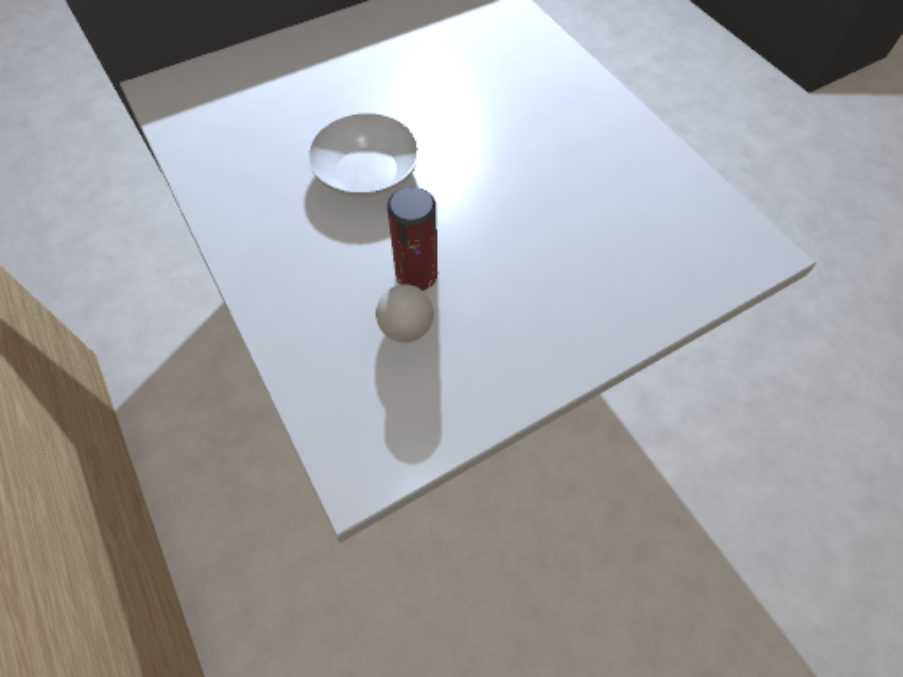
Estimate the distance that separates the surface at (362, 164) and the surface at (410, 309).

11.5in.

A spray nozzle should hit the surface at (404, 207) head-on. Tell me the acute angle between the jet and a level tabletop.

89 degrees.

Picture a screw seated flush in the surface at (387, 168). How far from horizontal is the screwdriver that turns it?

88 degrees.

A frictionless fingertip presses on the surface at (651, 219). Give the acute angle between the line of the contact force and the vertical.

0 degrees.

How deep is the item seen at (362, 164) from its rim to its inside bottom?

1.4in.

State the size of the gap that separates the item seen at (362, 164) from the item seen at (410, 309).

6.0in.

